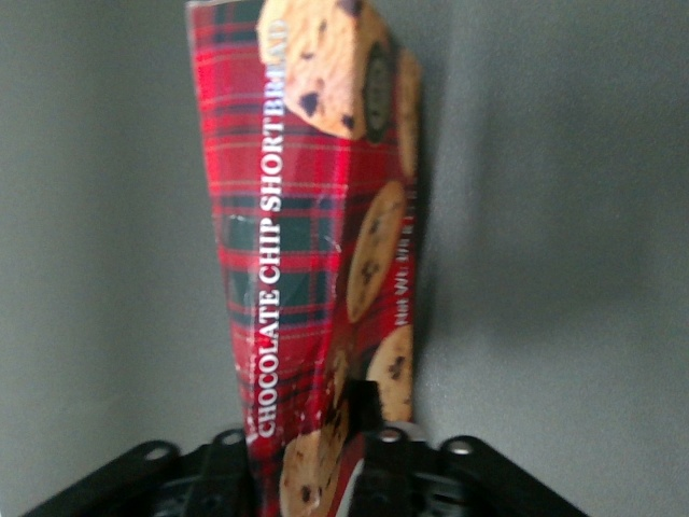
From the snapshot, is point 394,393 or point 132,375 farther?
point 132,375

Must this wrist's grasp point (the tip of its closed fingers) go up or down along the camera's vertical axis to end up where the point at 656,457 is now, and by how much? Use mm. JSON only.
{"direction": "down", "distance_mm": 21}

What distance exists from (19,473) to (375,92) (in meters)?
0.328

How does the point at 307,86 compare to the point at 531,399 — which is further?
the point at 531,399

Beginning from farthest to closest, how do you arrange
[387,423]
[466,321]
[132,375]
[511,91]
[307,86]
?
[132,375]
[466,321]
[511,91]
[387,423]
[307,86]

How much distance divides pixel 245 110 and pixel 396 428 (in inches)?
3.72

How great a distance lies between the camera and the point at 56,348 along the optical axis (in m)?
0.241

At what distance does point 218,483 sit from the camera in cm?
9.0

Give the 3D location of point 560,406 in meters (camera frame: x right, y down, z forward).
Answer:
(0.085, 0.057, 0.166)

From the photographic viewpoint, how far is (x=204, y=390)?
0.703 feet

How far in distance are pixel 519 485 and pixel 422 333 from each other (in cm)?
8.7

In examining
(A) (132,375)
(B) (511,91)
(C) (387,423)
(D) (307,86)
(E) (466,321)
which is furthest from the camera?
(A) (132,375)

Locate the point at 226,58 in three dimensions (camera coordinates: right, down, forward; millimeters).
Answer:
(-24, -40, 81)

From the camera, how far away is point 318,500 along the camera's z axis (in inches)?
4.17

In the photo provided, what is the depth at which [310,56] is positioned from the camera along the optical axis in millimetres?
80

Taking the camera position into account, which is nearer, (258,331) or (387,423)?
(258,331)

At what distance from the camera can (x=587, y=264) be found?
0.507 feet

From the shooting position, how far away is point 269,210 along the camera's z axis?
0.280 ft

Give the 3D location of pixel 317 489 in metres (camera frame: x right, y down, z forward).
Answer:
(-0.008, 0.057, 0.105)

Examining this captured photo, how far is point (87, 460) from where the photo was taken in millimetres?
250

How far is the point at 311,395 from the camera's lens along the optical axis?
0.324ft

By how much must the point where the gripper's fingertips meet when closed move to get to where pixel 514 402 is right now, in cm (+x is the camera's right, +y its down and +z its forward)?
(8.1, 0.4, 0.7)

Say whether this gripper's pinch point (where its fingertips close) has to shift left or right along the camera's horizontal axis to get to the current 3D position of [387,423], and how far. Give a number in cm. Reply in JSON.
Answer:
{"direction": "right", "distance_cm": 2.4}

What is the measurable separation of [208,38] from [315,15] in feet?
0.071

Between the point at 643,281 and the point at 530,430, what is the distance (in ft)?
0.239

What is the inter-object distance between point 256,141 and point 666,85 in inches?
5.47

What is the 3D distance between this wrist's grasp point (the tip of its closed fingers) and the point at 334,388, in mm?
59
